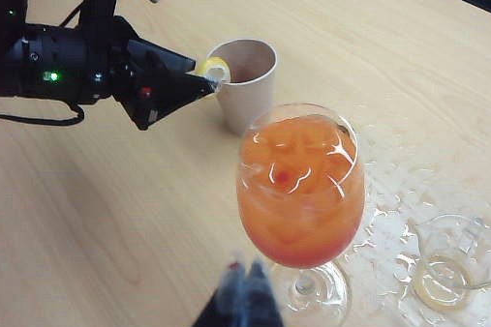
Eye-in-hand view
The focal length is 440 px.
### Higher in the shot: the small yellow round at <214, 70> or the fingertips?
The small yellow round at <214, 70>.

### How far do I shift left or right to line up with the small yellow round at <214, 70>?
Left by 0.071 m.

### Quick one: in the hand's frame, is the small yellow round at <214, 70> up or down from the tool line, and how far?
Down by 0.118 m.

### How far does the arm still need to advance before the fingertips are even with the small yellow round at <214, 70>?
Roughly 0.317 m.

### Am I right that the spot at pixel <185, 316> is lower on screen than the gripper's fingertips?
Yes.

